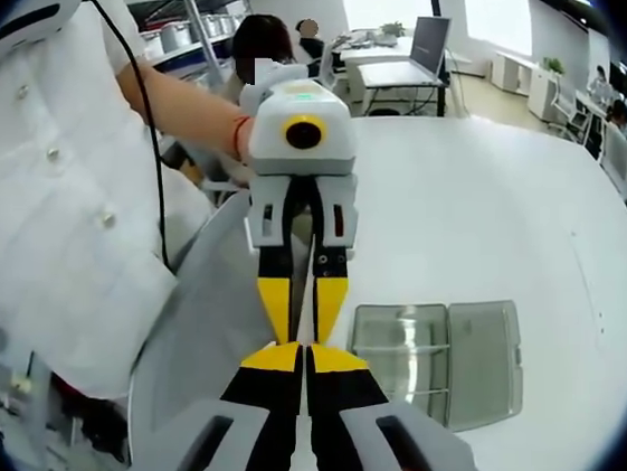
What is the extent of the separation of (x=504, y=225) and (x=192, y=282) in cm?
51.6

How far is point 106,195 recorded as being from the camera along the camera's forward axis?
14.1cm

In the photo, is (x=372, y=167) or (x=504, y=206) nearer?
(x=504, y=206)

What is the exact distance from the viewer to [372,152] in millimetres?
544

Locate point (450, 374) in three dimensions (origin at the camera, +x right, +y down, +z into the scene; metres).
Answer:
(0.155, 0.153, 0.198)

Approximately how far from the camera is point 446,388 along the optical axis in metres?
0.189

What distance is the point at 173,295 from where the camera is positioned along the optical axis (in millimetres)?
222

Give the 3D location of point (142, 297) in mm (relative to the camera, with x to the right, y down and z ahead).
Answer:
(-153, 55, 167)

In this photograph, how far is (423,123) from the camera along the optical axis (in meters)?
0.607

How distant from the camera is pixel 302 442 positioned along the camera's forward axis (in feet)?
0.688

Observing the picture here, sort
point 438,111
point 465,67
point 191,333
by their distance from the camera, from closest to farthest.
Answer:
1. point 191,333
2. point 438,111
3. point 465,67

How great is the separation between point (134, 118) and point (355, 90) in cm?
283.8

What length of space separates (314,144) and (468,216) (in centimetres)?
36.9

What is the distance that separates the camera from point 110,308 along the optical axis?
5.48 inches

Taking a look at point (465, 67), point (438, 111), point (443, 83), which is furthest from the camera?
point (465, 67)

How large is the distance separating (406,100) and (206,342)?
293.1 centimetres

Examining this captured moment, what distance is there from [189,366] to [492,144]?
819 millimetres

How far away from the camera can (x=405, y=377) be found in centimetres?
24.2

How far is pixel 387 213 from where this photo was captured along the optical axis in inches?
16.39

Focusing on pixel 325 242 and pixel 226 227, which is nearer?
pixel 325 242

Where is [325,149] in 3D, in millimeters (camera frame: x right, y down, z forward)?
(8, -56, 148)

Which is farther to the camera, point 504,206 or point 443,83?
point 443,83

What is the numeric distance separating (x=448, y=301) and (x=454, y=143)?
0.447 metres
